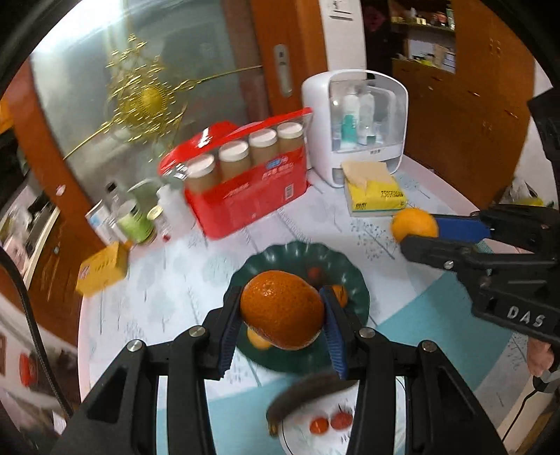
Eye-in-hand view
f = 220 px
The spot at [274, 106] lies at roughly 52.3 cm from the camera.
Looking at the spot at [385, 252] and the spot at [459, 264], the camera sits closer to the spot at [459, 264].
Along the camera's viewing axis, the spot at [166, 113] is 42.3 cm out.
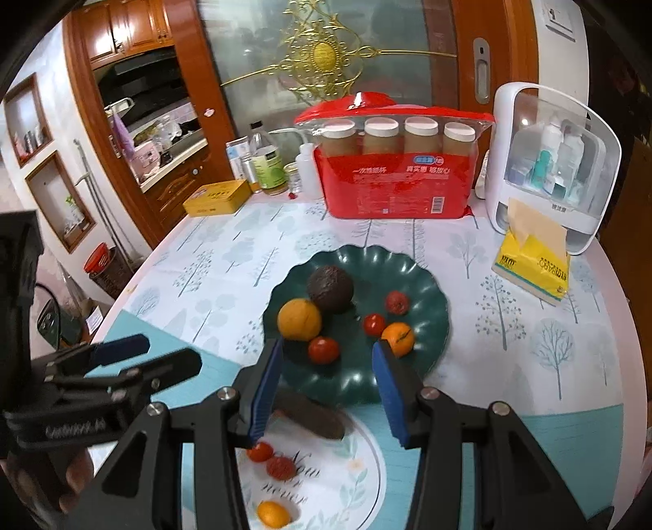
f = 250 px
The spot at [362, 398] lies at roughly 24.1 cm from the camera.
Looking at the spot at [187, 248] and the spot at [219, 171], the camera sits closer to the spot at [187, 248].
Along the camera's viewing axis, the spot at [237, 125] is 58.4 cm out.
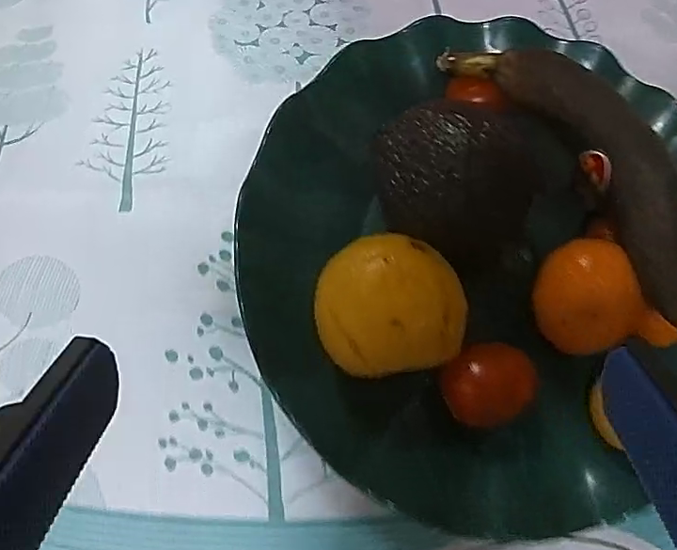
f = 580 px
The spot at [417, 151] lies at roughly 20.3 cm from the camera.
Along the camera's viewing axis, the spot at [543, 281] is 21.3 cm out.
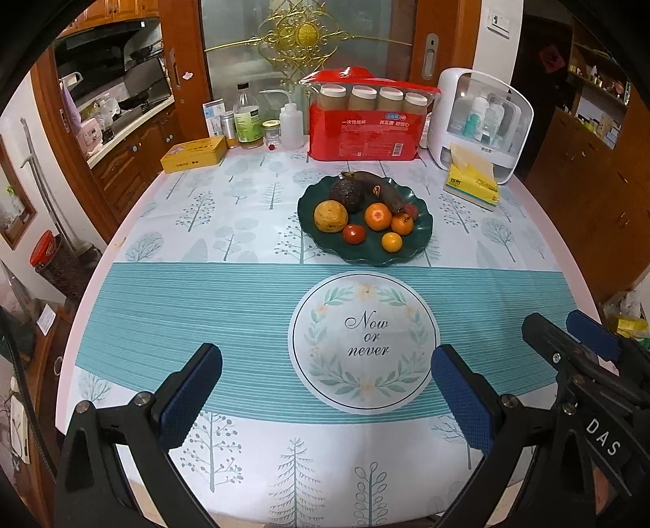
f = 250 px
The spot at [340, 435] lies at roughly 24.2 cm from the camera.
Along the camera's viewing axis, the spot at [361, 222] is 42.8 cm out.
